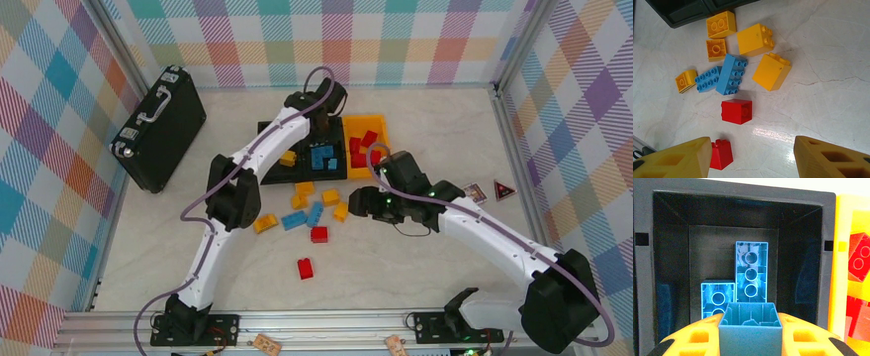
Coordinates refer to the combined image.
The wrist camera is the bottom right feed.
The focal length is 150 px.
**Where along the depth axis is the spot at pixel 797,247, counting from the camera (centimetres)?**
12.4 centimetres

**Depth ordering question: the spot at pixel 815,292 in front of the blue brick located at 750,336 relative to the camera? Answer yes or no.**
no

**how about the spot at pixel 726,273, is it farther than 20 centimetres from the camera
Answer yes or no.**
no

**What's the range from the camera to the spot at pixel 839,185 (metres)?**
0.177 metres

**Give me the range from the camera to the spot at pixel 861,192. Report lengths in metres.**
0.183 metres

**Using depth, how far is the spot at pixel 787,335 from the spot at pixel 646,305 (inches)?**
3.0 inches

